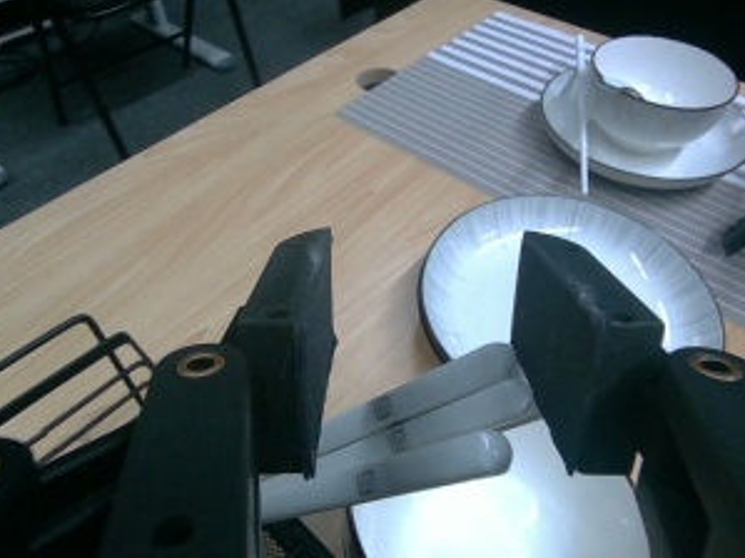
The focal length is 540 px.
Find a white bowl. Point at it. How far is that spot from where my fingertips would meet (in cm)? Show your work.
Where the fingertips would meet: at (422, 296), depth ≈ 11.4 cm
White bowl: at (664, 88), depth ≈ 47.7 cm
Ahead = object depth - fingertip depth = 47.7 - 11.4 = 36.3 cm
Right of the fingertips ≈ 24.5 cm
Down from the fingertips ≈ -16.0 cm
Straight-line distance = sqrt(ahead^2 + right^2 + down^2) = sqrt(36.3^2 + 24.5^2 + (-16.0)^2) = 46.6 cm
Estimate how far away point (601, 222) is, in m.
0.382
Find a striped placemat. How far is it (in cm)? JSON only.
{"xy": [454, 110], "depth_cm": 52.7}
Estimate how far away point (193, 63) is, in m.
1.742
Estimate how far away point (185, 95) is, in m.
1.616
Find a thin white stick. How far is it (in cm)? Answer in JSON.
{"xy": [584, 123], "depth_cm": 45.3}
